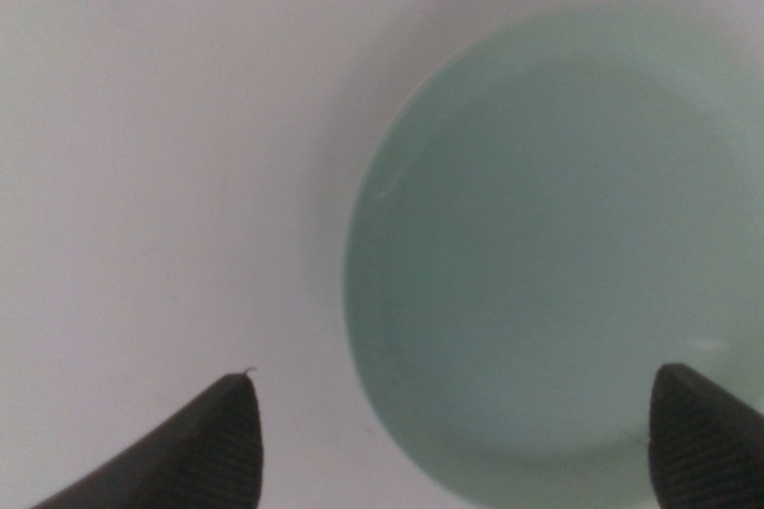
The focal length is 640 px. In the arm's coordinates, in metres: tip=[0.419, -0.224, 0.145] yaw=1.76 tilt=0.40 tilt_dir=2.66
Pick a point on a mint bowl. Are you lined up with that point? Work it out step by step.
Mint bowl: at (572, 241)
Spot straight below the gripper: (367, 319)
Offset right in the picture ≈ 0.079 m
Offset up in the picture ≈ 0.024 m
Picture right, in the arm's axes = (cos(yaw), sin(yaw)) = (cos(1.76), sin(1.76)) = (-0.188, 0.982)
Picture up, in the arm's axes = (-sin(yaw), cos(yaw)) = (-0.982, -0.188)
Move = offset right · picture right + offset up · picture up = 0.079 · (-0.188, 0.982) + 0.024 · (-0.982, -0.188) = (-0.038, 0.073) m
Goal = tip + move = (0.419, -0.224) + (-0.038, 0.073) = (0.381, -0.151) m
Distance to move = √((-0.038)² + 0.073²) = 0.082 m
Lined up (within 0.02 m)? 0.082 ≥ 0.02, so no
